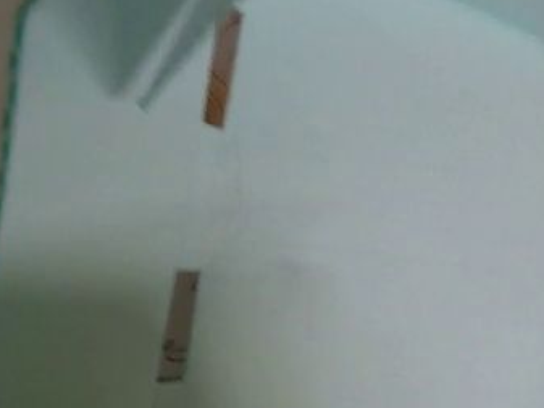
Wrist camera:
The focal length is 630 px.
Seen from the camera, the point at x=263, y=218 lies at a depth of 5.6 inches.
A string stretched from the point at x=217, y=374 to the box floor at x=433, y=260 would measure 2.3 inches.
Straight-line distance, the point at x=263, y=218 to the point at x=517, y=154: 2.7 inches.
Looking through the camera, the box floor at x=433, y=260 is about 6.0 inches away.
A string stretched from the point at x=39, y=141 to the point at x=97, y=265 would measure 1.1 inches.
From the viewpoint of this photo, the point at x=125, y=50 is 5.7 inches away.
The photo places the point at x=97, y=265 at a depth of 5.1 inches.
